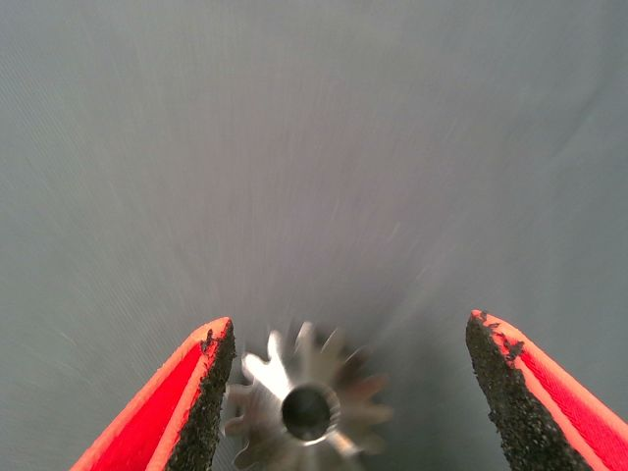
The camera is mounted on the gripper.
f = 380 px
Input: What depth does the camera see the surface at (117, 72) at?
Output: about 15.2 cm
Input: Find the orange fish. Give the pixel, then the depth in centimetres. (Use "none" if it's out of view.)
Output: none
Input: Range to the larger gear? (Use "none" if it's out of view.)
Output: about 11.6 cm
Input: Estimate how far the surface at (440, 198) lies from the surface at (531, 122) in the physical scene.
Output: about 6.3 cm
